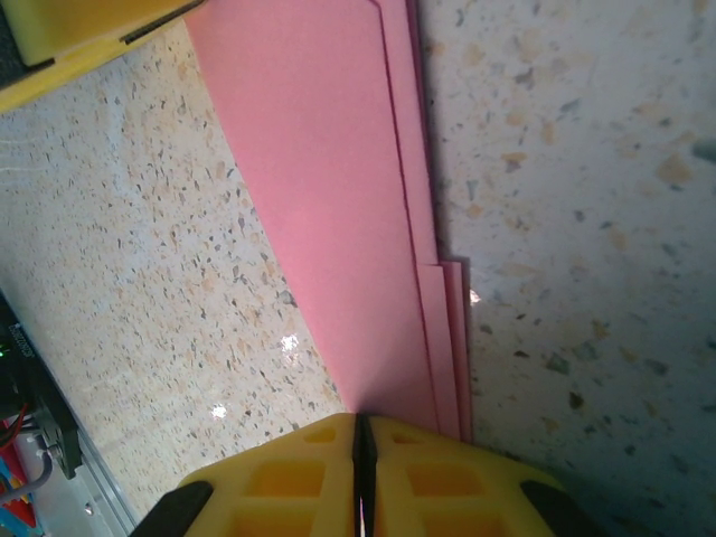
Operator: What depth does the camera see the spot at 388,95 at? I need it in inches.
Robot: ~2.6 in
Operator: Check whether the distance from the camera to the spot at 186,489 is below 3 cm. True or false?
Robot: False
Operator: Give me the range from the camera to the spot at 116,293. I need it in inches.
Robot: ~7.1 in
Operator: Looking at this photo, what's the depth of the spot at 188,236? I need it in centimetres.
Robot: ~12.6 cm
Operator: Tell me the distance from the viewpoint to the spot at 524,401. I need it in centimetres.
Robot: ~6.7 cm
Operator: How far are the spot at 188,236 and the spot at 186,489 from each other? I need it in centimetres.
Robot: ~8.1 cm
